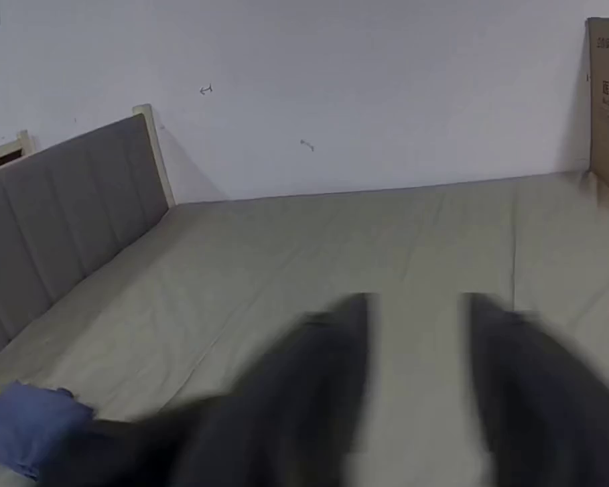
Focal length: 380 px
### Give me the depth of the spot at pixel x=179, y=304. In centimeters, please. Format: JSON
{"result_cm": 83.3}

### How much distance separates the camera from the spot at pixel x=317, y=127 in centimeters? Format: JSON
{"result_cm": 116.7}

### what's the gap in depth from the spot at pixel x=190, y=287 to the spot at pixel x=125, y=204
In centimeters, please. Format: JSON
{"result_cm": 30.2}

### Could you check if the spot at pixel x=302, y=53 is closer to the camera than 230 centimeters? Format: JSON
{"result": true}

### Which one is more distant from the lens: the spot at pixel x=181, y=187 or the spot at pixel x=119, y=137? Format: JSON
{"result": "spot at pixel x=181, y=187"}

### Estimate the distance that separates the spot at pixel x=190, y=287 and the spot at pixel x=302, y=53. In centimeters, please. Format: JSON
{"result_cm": 73.6}

